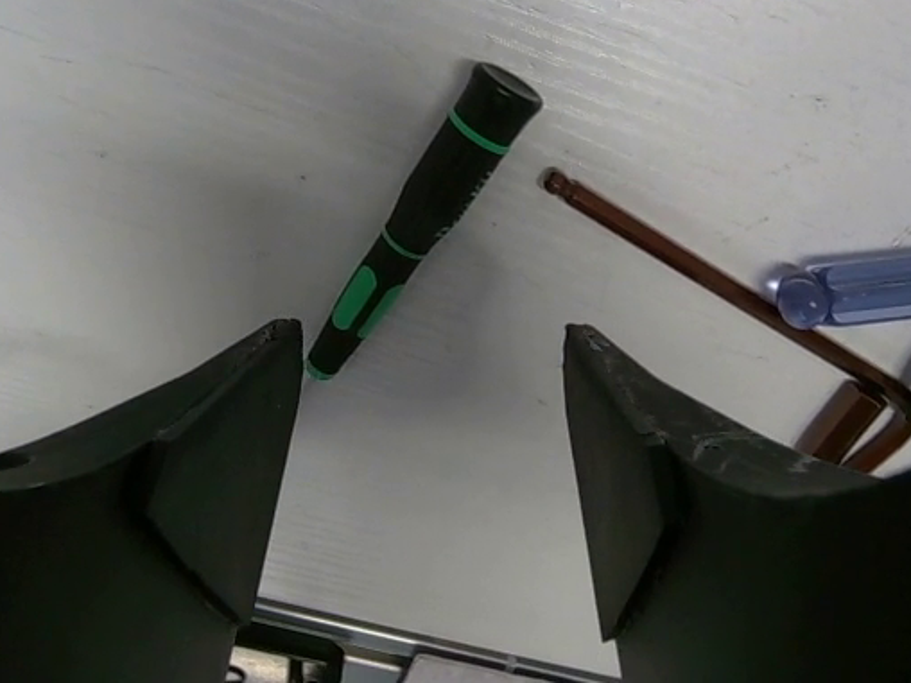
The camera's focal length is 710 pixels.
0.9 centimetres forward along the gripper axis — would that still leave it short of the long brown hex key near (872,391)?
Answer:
yes
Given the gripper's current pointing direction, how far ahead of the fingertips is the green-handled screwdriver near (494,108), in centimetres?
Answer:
That'd be 4.2 centimetres.
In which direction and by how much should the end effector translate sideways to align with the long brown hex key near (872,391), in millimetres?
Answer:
Approximately 130 millimetres to the right.
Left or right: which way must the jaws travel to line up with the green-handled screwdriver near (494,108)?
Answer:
right
